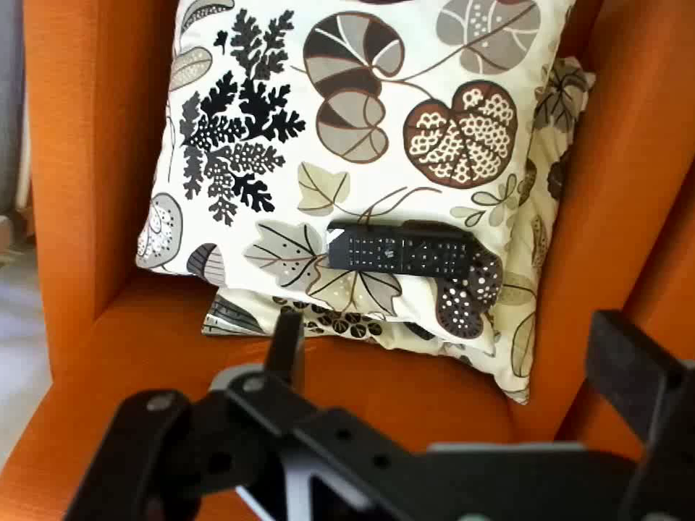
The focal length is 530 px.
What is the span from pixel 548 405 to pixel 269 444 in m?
0.657

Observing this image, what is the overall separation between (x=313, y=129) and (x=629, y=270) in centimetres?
39.0

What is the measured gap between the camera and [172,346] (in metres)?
0.669

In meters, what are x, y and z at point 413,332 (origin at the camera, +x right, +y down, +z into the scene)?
(0.085, 0.093, 0.685)

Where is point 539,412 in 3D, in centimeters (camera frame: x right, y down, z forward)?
(25.0, 19.8, 68.9)

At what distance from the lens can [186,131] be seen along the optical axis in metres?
0.600

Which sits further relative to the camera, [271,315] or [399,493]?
[271,315]

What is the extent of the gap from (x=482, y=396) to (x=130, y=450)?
2.085ft

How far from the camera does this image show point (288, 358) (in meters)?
0.130

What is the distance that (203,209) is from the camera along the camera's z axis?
0.602m

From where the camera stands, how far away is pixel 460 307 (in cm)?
59.0

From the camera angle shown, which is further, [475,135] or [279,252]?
[279,252]

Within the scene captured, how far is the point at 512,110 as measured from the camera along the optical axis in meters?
0.520

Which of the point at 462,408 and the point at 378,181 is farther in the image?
the point at 462,408

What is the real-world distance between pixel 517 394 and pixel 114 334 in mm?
519

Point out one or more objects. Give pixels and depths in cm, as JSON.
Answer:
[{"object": "armrest", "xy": [63, 181], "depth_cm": 61.3}, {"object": "pillow", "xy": [352, 163], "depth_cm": 55.1}]

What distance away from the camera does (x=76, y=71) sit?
1.818 ft

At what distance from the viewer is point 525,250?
2.061 feet
